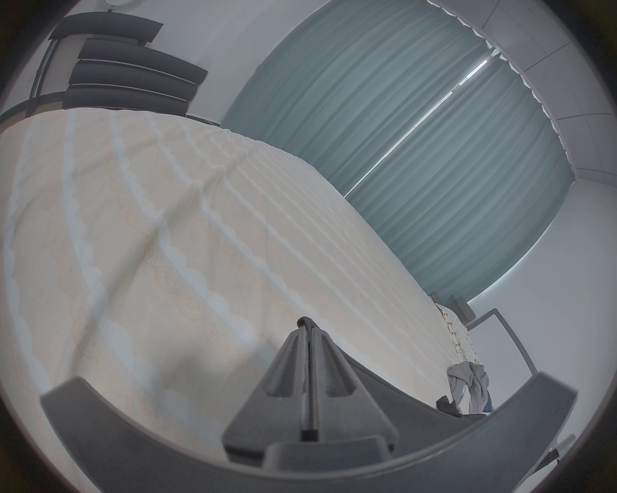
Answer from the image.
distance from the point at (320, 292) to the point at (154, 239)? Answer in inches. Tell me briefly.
8.3 in

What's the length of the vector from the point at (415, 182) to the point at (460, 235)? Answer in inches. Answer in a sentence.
That's roughly 23.6 in.

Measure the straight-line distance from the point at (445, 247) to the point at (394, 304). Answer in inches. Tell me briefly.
48.4 in

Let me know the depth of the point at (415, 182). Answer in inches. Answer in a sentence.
Its depth is about 44.3 in.

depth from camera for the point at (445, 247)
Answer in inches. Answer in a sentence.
The depth is 46.6 in.

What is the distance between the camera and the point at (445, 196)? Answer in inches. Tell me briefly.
About 41.5 in from the camera.

